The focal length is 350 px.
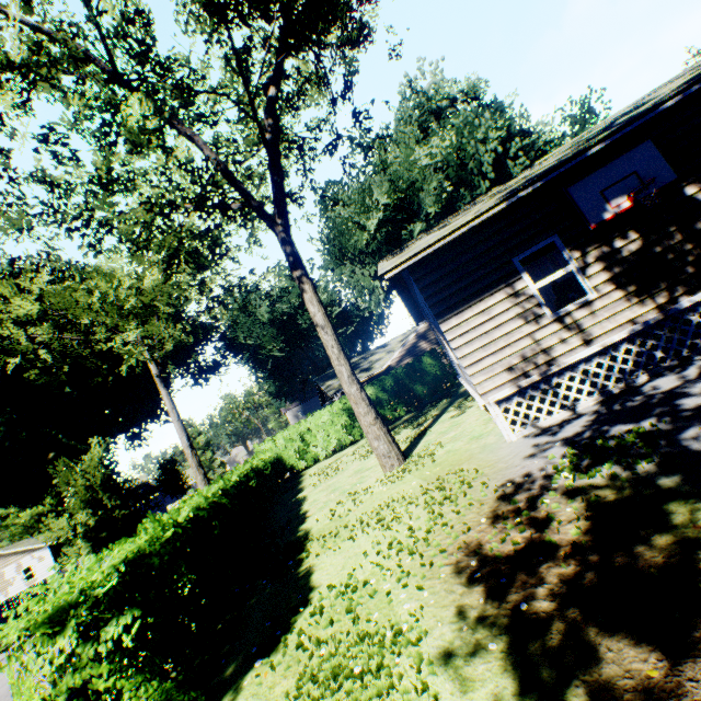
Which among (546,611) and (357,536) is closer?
(546,611)

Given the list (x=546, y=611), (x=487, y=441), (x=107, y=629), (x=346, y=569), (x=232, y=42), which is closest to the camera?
(x=546, y=611)

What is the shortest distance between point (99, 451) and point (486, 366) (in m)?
11.6

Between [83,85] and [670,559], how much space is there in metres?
18.0

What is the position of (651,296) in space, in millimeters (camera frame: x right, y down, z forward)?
(6199, -1118, 7227)

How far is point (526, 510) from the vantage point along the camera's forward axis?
4758 millimetres

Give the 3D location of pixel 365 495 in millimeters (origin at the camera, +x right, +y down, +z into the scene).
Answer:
(414, 4060, 9805)

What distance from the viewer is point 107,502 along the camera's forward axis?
10.3m

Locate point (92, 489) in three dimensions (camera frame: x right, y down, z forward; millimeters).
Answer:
(-7779, 4179, 10570)

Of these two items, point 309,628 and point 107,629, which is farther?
point 309,628

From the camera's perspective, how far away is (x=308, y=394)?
72.1 m

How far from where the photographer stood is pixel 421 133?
1401 inches

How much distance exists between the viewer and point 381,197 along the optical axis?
87.8 feet

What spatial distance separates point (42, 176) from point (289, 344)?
42.9 m

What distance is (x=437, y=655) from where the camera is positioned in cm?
331

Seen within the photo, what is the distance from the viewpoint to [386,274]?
729cm

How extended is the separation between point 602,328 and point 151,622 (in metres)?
9.31

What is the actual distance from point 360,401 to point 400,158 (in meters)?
31.5

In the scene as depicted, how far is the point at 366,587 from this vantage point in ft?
16.8

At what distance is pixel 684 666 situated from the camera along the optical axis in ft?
7.32

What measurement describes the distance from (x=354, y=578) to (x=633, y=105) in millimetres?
13988

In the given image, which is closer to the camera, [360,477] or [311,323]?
[360,477]

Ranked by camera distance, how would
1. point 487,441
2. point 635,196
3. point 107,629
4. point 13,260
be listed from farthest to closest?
point 13,260 > point 487,441 > point 635,196 > point 107,629
